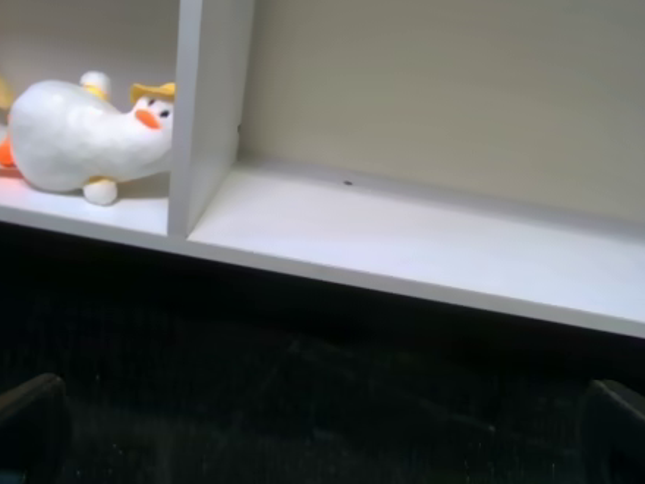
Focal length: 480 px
- Looking at this photo, what's the depth of point (x=642, y=213), in cm?
= 52.1
- Tell me the distance from the camera to point (x=332, y=343). Use cm.
= 38.0
- I'm wondering how far point (x=601, y=235) is from point (x=471, y=185). Use cm.
= 13.0
- Is point (x=81, y=261) nearer the camera than point (x=471, y=185), or is it the reverse?
= point (x=81, y=261)
- Which one is closer to the lens, point (x=601, y=235) or point (x=186, y=324), in this image?
= point (x=186, y=324)
- How much distance separates the camera from point (x=601, y=364), in cm?
= 42.4
- Distance between point (x=642, y=213) and point (x=81, y=261) please
Use cm.
= 56.4
- How much distance lies between point (x=332, y=343) and point (x=601, y=364), point to point, in cm?
= 23.8
